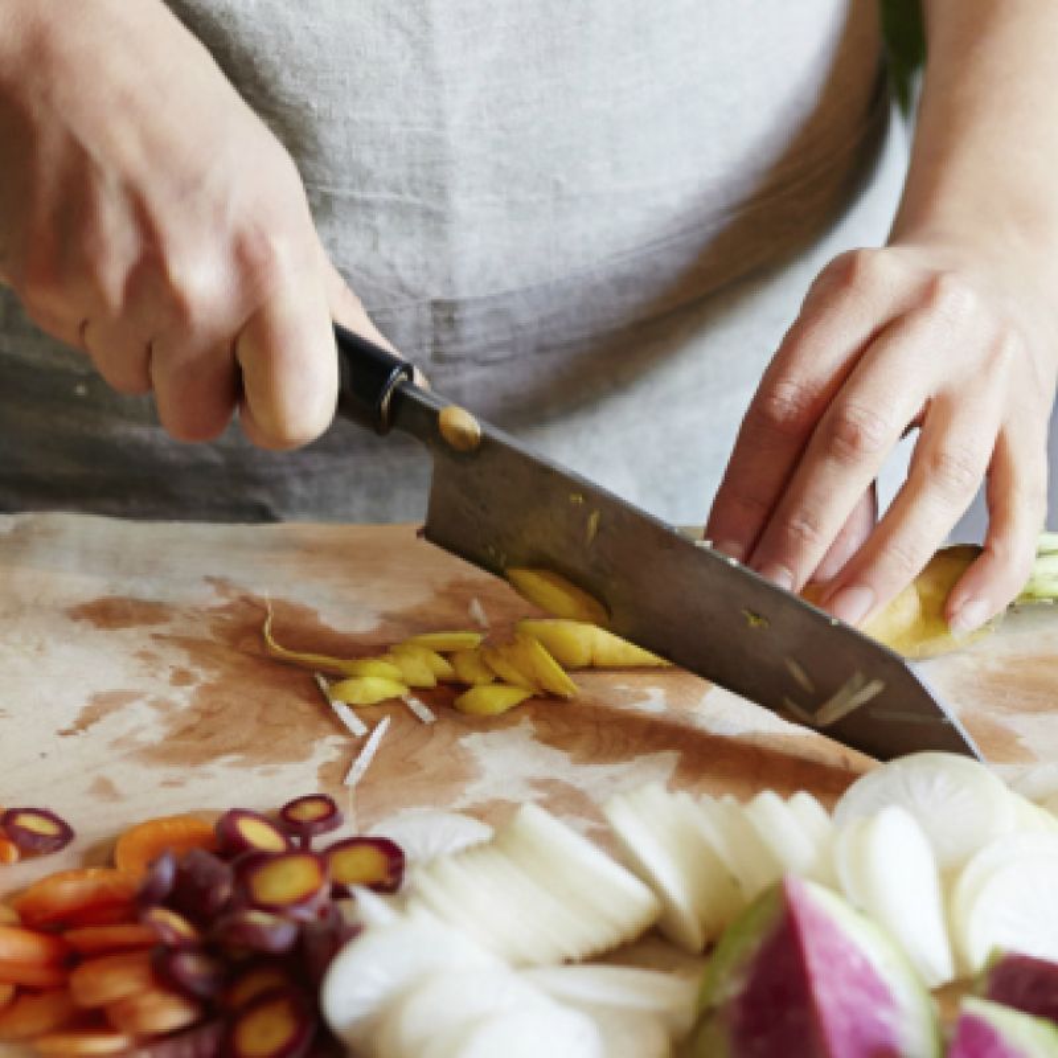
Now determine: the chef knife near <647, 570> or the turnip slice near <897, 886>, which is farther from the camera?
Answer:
chef knife
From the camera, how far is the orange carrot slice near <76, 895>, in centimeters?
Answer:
60.8
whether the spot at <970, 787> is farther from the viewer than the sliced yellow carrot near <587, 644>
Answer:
no
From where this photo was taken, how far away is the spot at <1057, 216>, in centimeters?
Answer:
79.3
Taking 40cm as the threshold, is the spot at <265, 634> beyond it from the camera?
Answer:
yes
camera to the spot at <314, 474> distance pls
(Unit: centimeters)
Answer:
87.2
